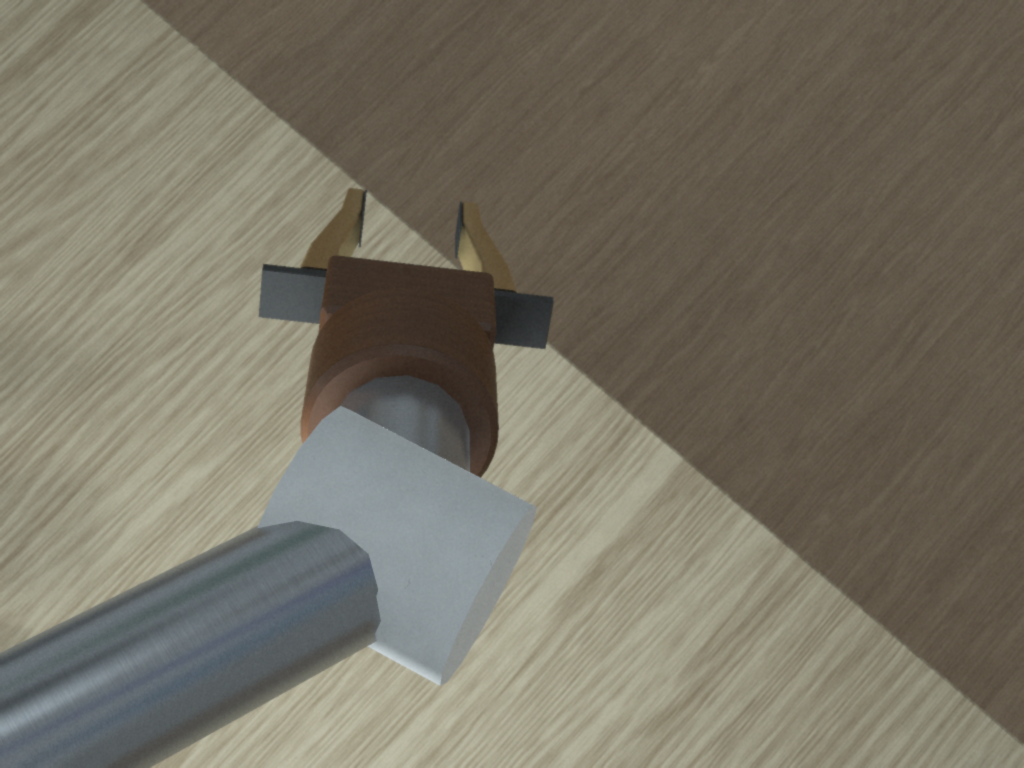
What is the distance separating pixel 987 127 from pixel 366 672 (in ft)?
3.996

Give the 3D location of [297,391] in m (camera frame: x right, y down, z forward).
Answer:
(-0.139, 0.005, 1.047)

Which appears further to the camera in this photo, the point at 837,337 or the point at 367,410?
the point at 837,337

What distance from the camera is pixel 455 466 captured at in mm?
538

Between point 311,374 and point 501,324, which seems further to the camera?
point 501,324

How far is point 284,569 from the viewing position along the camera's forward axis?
50.2 cm

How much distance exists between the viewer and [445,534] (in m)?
0.513

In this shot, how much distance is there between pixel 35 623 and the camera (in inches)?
39.42

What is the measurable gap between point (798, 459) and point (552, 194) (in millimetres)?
418

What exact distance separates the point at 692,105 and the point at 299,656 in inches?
58.99

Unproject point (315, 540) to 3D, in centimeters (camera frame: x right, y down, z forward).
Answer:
(-6.2, 5.0, 51.0)

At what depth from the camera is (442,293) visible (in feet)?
2.172

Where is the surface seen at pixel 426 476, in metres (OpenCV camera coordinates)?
(-0.028, 0.030, 0.525)

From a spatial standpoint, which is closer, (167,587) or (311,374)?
(167,587)

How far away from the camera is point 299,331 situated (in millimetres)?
1060

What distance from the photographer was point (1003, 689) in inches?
66.82

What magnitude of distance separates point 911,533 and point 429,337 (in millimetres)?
1254

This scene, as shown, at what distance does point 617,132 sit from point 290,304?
1258 mm

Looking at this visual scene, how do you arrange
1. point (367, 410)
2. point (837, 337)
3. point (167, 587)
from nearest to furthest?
point (167, 587) → point (367, 410) → point (837, 337)

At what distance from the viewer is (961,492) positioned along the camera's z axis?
176.4cm

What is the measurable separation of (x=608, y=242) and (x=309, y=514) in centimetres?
137.0

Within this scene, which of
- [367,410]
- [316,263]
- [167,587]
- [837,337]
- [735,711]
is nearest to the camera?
[167,587]

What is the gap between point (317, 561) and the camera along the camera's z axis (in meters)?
0.507
